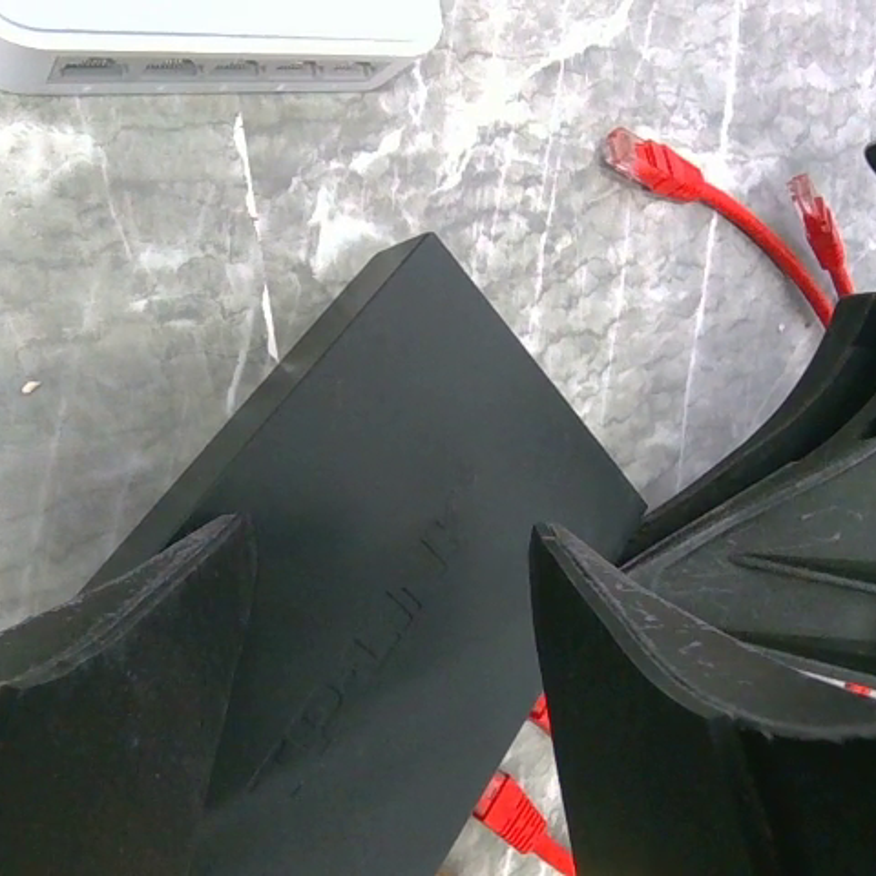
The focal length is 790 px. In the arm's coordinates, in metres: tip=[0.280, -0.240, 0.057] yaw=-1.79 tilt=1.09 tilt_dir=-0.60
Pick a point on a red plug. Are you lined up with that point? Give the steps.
Red plug: at (508, 813)
Where the gripper would land if lowered vertically: (336, 532)
Gap right in the image ≈ 0.067 m
Gap up in the image ≈ -0.077 m
Image right, in the arm's axes = (cos(yaw), sin(yaw)) = (cos(-1.79), sin(-1.79)) = (-0.217, -0.976)
Image up, in the arm's axes = (-sin(yaw), cos(yaw)) = (0.976, -0.217)
Move = gap right · image right + gap up · image up = 0.067 · (-0.217, -0.976) + (-0.077) · (0.976, -0.217) = (-0.090, -0.049) m
Goal = tip + move = (0.280, -0.240) + (-0.090, -0.049) = (0.190, -0.289) m
Length of the move = √((-0.090)² + (-0.049)²) = 0.102 m
Lined up (within 0.02 m)? 0.102 ≥ 0.02, so no
